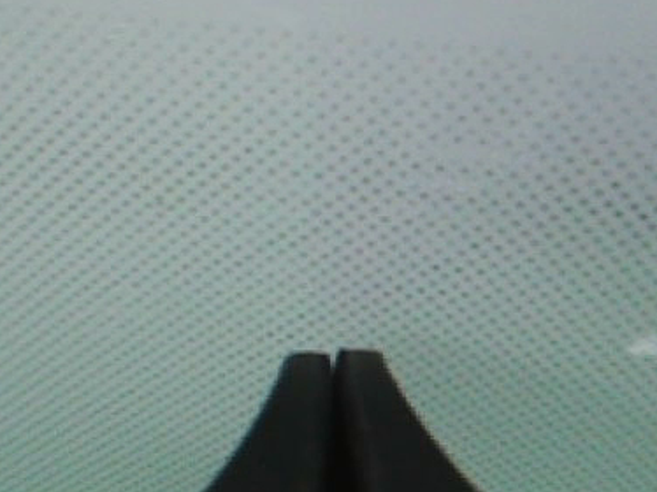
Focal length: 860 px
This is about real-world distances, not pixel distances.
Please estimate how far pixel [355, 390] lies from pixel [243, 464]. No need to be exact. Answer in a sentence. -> Going straight from pixel [355, 390] to pixel [243, 464] covers 2cm.
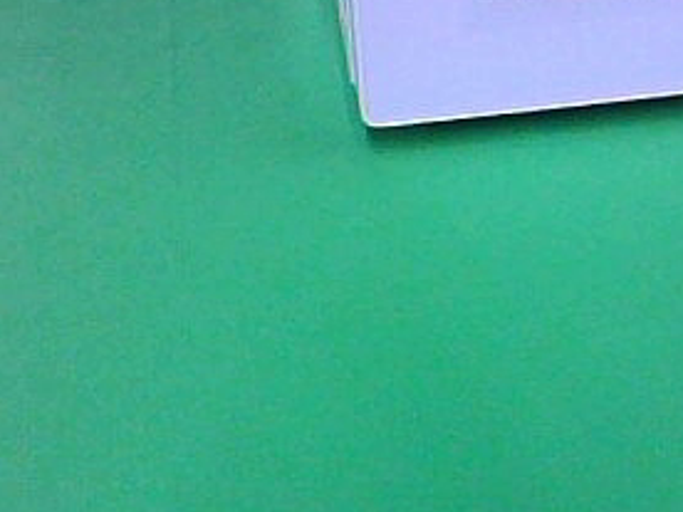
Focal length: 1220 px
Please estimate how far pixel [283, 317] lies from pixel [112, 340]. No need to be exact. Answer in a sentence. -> Going straight from pixel [283, 317] to pixel [112, 340] covers 7cm.
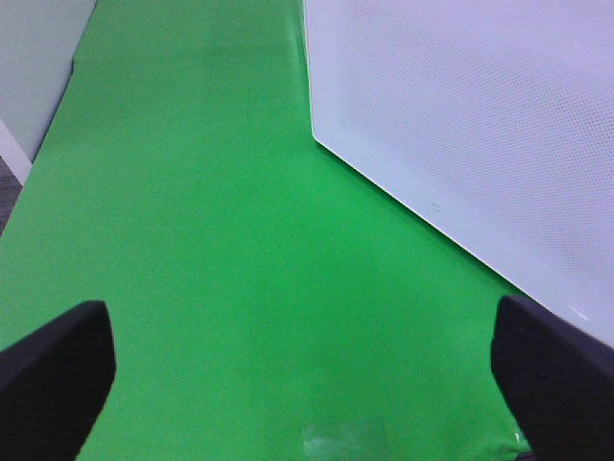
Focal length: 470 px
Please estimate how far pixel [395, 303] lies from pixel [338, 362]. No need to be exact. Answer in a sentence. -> Going straight from pixel [395, 303] to pixel [338, 362] covers 7cm.
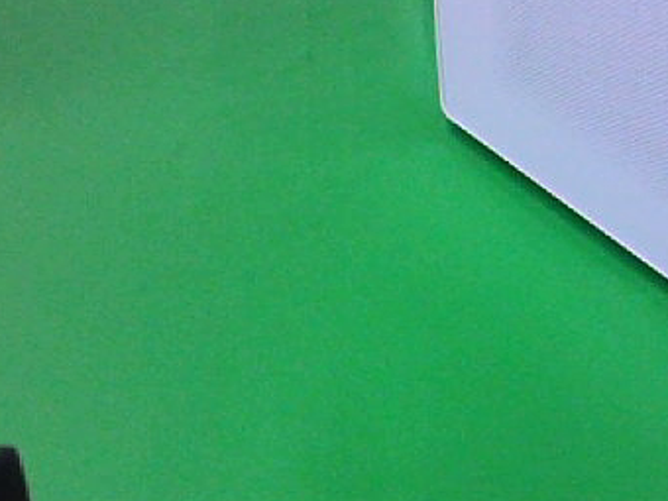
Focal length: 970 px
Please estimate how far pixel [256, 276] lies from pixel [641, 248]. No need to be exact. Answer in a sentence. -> Going straight from pixel [256, 276] to pixel [641, 248] covers 20cm.
